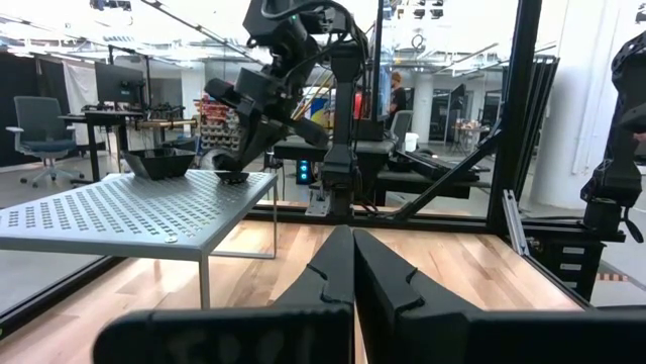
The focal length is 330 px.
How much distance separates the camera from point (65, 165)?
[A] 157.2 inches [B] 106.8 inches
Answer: A
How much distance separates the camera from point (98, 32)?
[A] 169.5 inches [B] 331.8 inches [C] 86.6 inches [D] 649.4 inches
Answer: A
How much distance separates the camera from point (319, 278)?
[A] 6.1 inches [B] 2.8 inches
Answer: B
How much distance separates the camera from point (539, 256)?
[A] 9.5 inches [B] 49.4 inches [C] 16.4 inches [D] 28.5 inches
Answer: D
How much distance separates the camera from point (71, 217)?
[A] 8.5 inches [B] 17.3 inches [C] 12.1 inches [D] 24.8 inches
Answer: C
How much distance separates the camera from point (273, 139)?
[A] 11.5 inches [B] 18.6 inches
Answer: B
